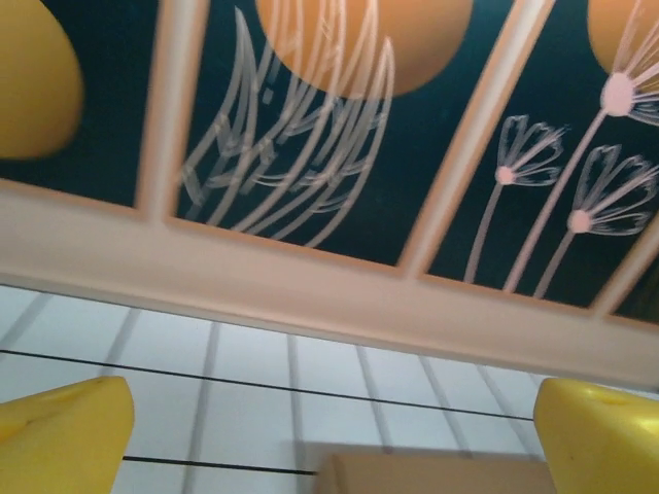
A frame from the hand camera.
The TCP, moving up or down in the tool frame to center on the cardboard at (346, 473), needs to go 0.245 metres down.
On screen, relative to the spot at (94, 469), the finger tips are higher.
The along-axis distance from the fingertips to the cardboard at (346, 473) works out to 0.150 metres.
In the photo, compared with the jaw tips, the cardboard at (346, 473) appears lower.
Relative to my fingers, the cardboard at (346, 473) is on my right.
